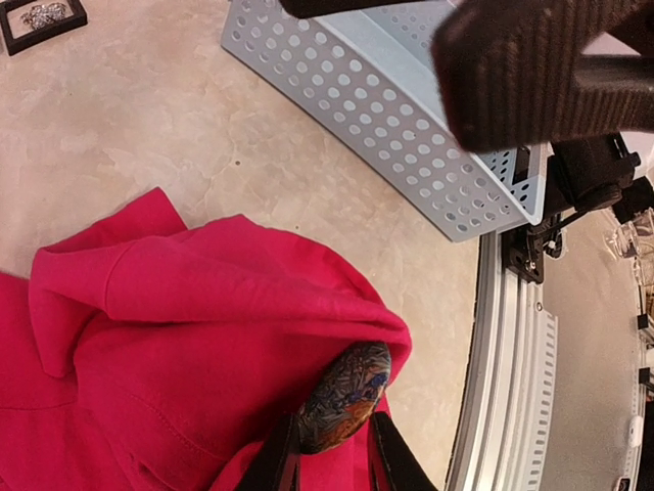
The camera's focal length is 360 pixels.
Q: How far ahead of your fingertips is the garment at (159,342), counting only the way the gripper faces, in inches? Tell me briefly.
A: Something like 0.9 inches.
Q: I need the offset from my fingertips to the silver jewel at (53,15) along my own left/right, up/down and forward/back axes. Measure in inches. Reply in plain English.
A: Estimate: 8.7 inches to the left, 6.8 inches up and 7.2 inches forward.
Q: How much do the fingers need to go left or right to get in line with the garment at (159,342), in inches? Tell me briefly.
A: About 2.2 inches to the left.
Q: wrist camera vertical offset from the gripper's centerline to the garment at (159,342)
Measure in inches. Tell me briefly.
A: Looks like 0.4 inches up.
